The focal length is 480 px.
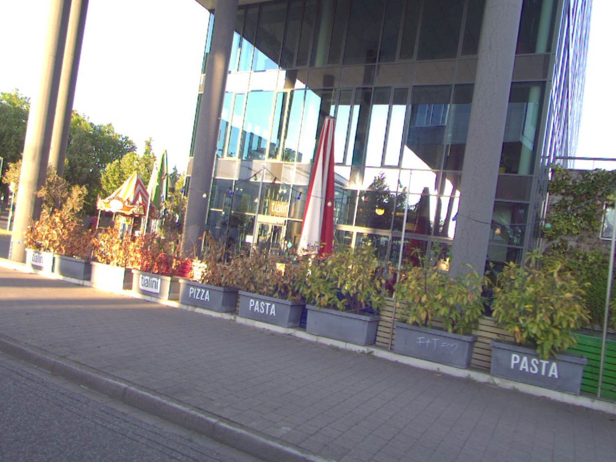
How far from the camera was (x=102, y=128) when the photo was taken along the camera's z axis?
75551 millimetres

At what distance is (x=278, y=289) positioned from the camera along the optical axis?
316 inches

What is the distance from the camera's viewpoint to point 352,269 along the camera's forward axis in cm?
693

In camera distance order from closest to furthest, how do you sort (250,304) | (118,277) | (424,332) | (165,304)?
(424,332) → (250,304) → (165,304) → (118,277)

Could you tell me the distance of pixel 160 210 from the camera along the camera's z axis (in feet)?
44.0

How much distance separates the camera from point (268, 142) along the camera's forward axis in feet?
60.4

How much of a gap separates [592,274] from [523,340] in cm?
1376

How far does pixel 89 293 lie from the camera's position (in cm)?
874

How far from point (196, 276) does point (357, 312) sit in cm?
322

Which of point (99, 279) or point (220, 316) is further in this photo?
point (99, 279)

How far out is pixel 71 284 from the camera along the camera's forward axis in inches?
380

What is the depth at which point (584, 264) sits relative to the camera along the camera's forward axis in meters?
17.5

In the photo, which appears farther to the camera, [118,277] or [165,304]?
[118,277]

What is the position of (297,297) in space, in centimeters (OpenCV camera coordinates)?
(-17, 103, 753)

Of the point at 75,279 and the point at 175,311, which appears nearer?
the point at 175,311

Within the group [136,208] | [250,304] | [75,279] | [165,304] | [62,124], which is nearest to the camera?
[250,304]

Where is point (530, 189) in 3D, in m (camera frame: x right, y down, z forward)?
(6.41, -1.14, 13.98)

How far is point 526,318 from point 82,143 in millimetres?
72956

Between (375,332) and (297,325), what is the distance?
130 cm

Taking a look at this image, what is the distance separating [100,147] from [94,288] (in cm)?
7209

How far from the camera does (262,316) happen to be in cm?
757

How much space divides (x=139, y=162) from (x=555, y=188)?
2460 centimetres

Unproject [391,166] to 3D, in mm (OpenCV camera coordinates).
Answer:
(2787, -2065, 16007)
